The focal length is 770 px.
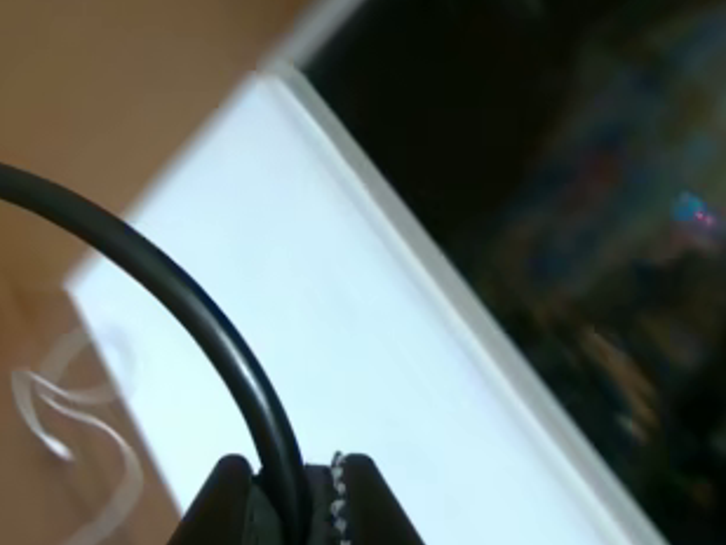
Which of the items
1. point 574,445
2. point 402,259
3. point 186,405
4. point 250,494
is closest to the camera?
point 250,494

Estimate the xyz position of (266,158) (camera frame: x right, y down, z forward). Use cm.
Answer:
(-10.1, -11.8, 78.0)

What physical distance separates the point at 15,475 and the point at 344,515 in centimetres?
68.5

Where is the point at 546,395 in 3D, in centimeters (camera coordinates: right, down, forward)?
(15.3, 10.4, 67.0)

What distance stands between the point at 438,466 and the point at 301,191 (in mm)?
289

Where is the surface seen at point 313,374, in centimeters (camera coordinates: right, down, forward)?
(-4.9, 9.7, 73.7)

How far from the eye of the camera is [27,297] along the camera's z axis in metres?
0.832

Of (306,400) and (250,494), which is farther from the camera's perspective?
(306,400)

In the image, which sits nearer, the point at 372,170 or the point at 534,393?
the point at 534,393

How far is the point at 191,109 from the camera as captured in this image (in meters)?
0.766

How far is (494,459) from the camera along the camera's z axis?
0.654 meters

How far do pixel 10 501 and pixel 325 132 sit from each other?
44.6cm

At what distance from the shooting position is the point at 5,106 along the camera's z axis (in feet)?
2.027

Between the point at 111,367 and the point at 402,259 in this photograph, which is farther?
the point at 111,367

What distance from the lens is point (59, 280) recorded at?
2.915ft

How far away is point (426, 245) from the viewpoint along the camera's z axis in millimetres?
722

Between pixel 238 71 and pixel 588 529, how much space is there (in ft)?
1.712

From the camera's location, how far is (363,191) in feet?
2.398

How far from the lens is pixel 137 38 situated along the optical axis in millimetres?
642

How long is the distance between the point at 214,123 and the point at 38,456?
0.379 meters

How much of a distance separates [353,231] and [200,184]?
0.196 metres

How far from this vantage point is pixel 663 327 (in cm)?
217.1

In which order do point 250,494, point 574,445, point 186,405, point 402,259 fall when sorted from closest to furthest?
point 250,494 → point 574,445 → point 402,259 → point 186,405
